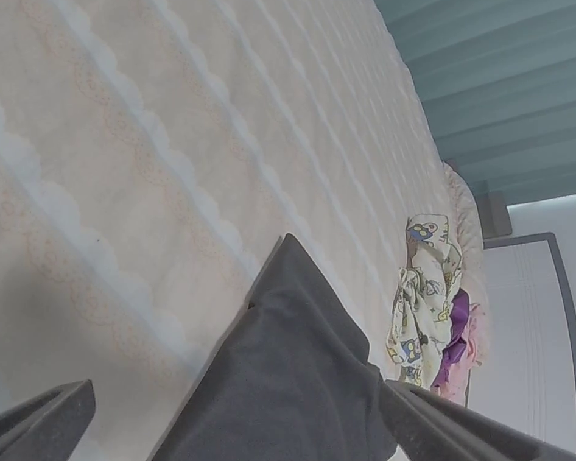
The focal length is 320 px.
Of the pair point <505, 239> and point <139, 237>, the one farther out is point <505, 239>.
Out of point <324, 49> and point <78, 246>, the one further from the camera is point <324, 49>.
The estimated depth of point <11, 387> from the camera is 8.8 cm.
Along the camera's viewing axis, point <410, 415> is 7.7 cm out.
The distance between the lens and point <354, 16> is 64.2 cm.
